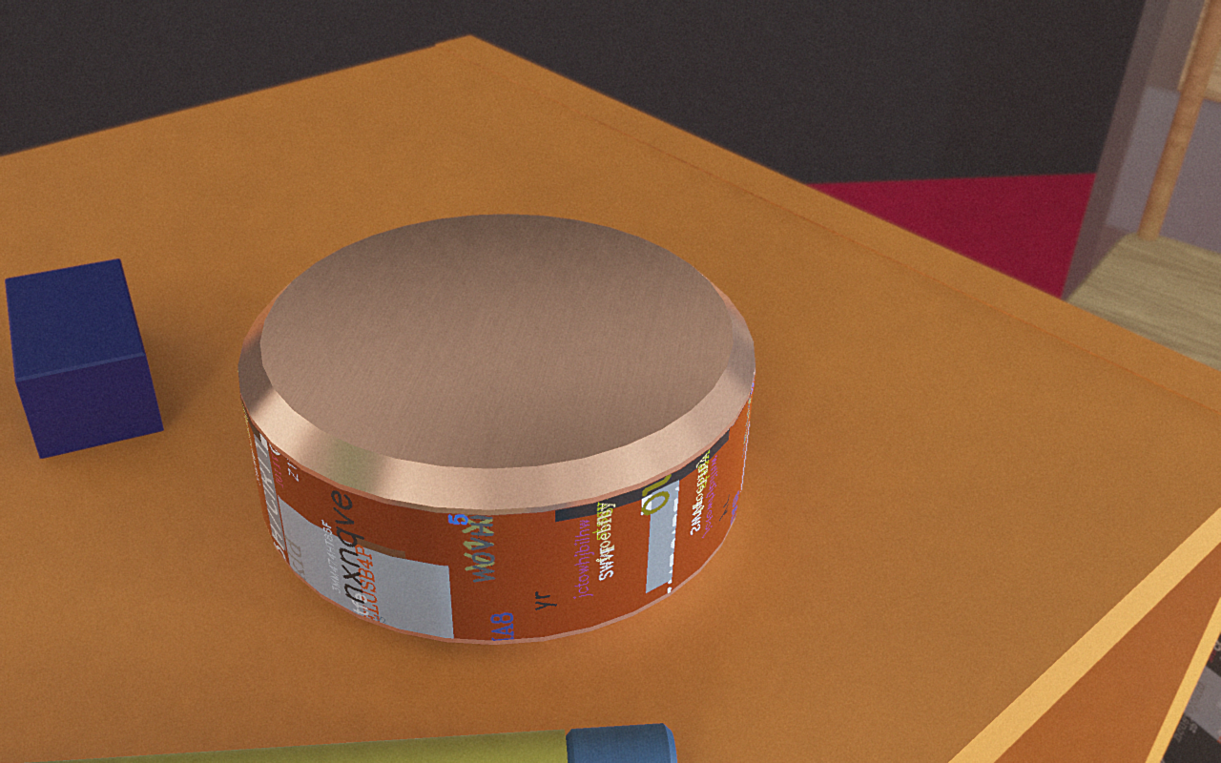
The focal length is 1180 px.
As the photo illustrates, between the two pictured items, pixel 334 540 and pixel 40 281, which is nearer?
pixel 334 540

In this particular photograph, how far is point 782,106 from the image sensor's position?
269.0 cm

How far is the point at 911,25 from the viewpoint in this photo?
2.621 m

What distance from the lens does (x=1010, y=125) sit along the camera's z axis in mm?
2798

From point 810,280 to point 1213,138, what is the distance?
1.767 m

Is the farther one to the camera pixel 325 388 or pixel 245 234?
pixel 245 234

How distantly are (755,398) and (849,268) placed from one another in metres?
0.061

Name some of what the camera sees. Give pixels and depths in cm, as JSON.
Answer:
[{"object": "can", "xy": [498, 425], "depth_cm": 17.2}]

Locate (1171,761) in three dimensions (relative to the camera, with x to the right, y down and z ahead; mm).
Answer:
(184, 124, 387)

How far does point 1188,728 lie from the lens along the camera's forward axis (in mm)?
377

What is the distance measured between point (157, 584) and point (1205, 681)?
31.6cm

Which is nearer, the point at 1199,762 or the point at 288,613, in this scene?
the point at 288,613

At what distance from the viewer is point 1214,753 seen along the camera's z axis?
14.59 inches

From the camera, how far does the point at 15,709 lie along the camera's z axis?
0.172 meters

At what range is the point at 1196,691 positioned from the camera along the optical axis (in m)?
0.370

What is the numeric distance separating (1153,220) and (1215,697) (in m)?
1.411

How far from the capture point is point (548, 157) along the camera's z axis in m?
0.331

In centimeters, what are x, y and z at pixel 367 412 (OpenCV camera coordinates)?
(-3.6, 0.5, 17.4)
